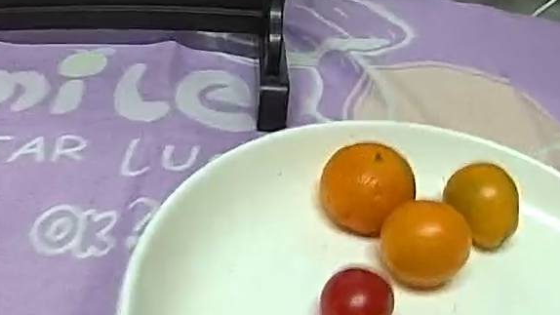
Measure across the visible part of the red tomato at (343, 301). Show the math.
Physical span: about 2.8 cm
Endpoints: (320, 312), (388, 283)
Span in pixels = sqrt((388 - 320)^2 + (312 - 283)^2) = 74 px
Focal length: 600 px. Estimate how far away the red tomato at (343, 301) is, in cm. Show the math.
Depth = focal length * physical span / span in pixels = 600 * 2.8 / 74 = 22.7 cm
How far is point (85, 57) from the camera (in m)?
0.361
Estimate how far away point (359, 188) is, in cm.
26.4
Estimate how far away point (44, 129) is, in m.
0.301
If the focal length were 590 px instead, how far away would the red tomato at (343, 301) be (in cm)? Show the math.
Depth = focal length * physical span / span in pixels = 590 * 2.8 / 74 = 22.3 cm
